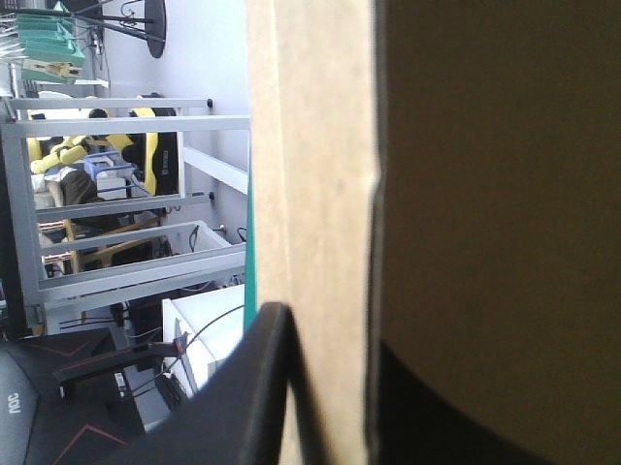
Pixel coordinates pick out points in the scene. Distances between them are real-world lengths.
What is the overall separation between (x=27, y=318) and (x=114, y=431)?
0.494 m

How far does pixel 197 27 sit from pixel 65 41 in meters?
1.003

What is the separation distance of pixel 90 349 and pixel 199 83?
1.426 m

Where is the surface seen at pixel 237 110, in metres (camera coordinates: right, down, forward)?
(-0.305, -0.431, 2.113)

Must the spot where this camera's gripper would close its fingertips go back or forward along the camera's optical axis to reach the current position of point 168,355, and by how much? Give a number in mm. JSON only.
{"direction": "forward", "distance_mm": 1361}

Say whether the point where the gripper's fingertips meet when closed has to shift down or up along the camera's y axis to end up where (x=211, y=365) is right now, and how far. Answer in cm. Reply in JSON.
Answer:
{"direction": "down", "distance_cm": 40.8}

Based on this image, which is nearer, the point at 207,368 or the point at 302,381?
the point at 302,381

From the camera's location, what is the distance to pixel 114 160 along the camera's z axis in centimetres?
289.2

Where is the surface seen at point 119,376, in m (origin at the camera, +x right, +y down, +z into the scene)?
(-0.567, 0.511, 1.470)

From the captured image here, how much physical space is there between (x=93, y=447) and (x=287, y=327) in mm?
1388

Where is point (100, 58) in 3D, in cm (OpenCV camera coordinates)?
(-166.6, -121.6, 391.6)

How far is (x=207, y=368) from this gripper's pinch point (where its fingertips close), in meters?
1.341

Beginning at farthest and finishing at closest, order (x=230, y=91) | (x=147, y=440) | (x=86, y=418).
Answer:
(x=230, y=91) → (x=86, y=418) → (x=147, y=440)

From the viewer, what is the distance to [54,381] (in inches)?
55.14

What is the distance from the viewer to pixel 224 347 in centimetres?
139.6

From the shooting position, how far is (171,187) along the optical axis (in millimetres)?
2758

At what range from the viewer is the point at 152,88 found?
3035 mm

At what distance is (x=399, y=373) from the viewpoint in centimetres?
8.2

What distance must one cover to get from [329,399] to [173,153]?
2736 mm

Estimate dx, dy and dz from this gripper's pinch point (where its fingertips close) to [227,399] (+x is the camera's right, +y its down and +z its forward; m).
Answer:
(-0.014, -0.002, -0.045)

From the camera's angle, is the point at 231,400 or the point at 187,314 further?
the point at 187,314

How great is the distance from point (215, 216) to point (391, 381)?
244.0 centimetres

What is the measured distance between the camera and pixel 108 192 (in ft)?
9.527

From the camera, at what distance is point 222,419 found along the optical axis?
69 millimetres

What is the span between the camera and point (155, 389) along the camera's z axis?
1748 mm

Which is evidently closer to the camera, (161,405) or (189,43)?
(161,405)

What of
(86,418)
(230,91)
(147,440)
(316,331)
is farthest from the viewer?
(230,91)
